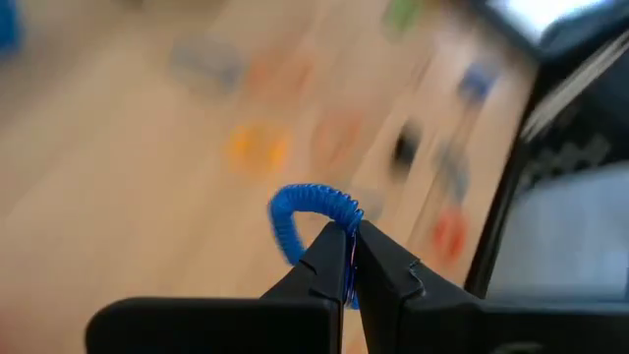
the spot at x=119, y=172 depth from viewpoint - 11.3 in
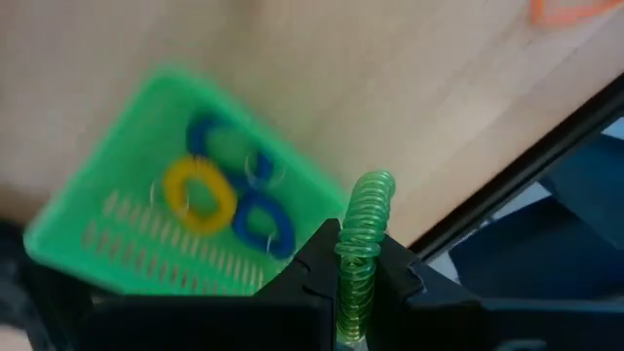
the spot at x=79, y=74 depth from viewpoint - 6.2 in
